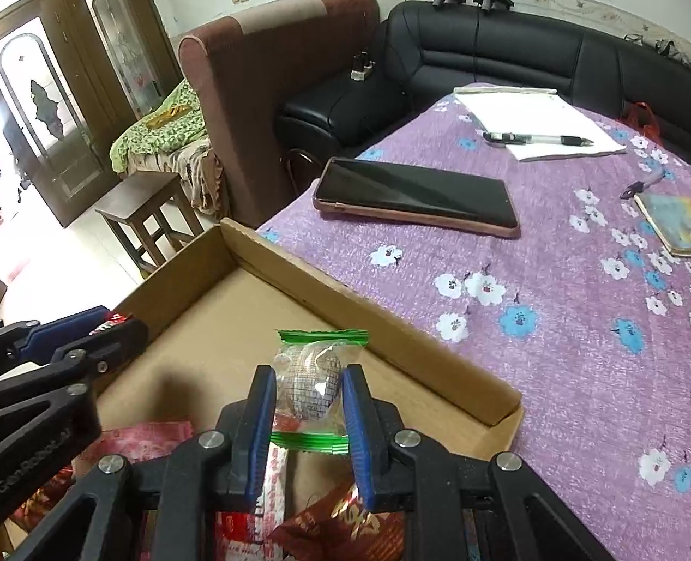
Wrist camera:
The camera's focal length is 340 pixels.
1. Need depth of the point at (547, 237) from the camera. Use cm. Return JSON.
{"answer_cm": 22.3}
2. How far from the camera would you say the point at (185, 152) is (cm)? Return JSON.
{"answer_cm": 134.0}
3. Which of these is closer to the viewer: the point at (198, 173) or the point at (120, 253)? Return JSON.
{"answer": "point at (198, 173)"}
4. What is the depth value of the point at (144, 188) (cm)? Return JSON.
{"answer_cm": 102.6}
5. How far would I have to move to get from the point at (547, 237) to the point at (185, 152) in a straight line (cm)? Return JSON.
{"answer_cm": 153.1}
6. From the camera, how far is the point at (346, 546) (cm)? Return JSON.
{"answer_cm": 10.1}
7. How far does the point at (346, 546) sit from the point at (144, 188) (cm)? Return JSON.
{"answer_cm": 125.7}
8. how far is the point at (120, 253) from the point at (198, 173) in real life
Use cm. Return JSON.
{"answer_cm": 77.6}
